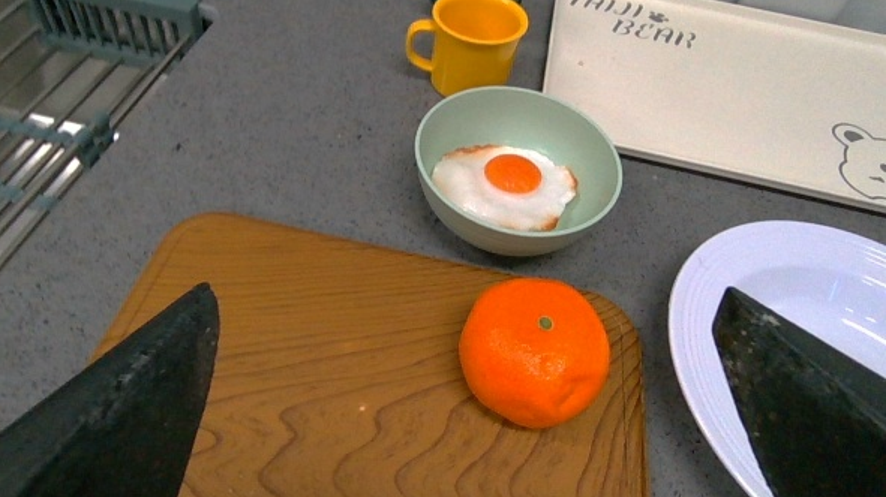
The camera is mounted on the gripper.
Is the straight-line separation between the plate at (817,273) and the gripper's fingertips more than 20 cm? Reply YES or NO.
YES
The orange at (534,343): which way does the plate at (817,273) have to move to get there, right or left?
left
